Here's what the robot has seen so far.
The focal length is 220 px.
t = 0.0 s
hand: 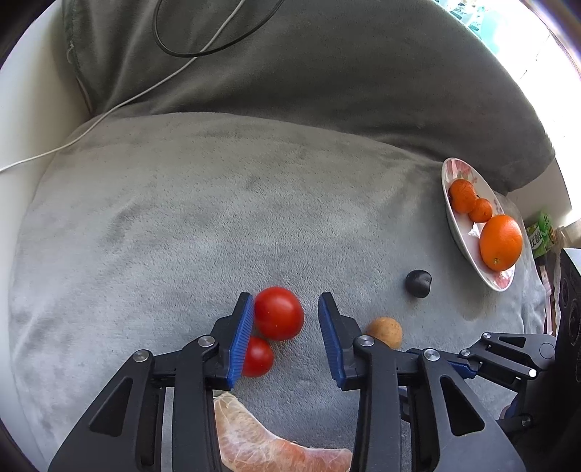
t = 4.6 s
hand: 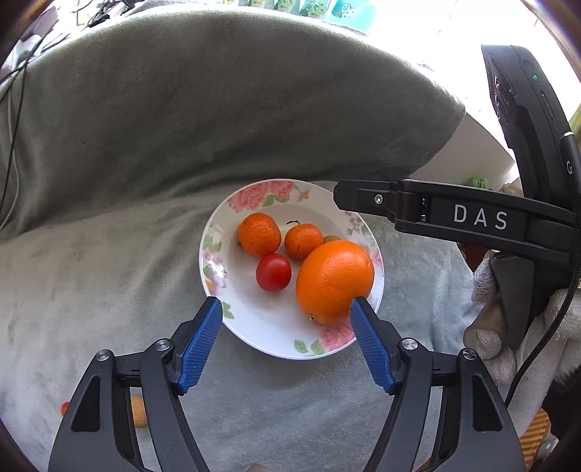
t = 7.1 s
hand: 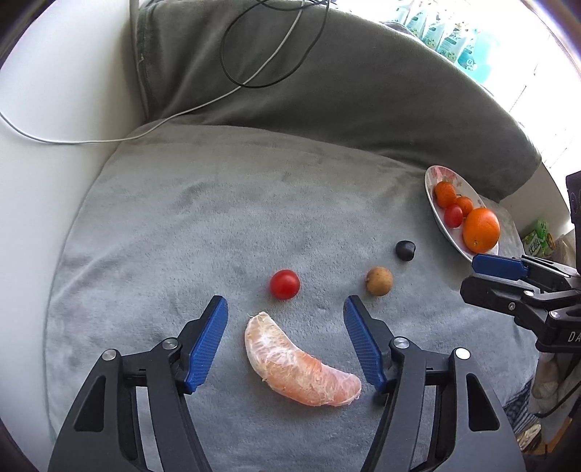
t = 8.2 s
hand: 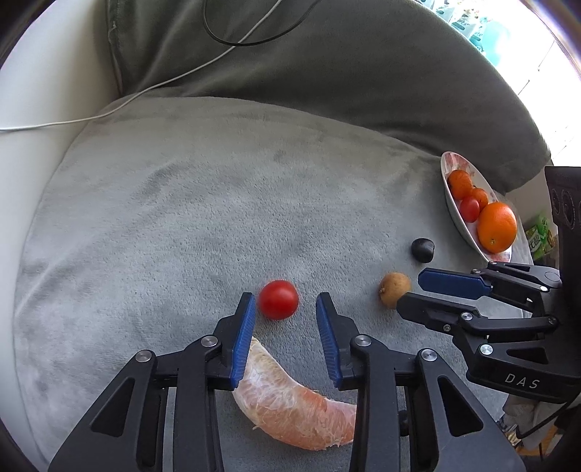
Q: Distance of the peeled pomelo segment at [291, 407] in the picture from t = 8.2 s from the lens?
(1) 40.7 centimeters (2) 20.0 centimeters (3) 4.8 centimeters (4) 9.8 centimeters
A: 4
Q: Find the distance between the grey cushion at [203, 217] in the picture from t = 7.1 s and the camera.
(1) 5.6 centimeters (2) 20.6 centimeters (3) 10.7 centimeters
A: 2
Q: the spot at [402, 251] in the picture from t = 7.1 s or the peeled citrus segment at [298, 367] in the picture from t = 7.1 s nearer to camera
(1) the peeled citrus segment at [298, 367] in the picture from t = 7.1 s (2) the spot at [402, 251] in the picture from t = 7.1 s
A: 1
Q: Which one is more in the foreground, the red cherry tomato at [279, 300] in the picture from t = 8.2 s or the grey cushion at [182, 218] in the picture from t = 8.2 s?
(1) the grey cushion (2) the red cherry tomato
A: 2
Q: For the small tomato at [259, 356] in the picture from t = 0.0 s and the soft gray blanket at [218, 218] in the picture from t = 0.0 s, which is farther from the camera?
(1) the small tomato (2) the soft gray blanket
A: 2
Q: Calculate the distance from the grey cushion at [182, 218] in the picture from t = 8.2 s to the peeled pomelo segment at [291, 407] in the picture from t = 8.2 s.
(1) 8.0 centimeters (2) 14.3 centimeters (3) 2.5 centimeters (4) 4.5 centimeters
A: 2
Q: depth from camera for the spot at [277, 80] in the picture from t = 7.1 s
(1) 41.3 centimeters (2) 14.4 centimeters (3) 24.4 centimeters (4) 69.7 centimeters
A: 3
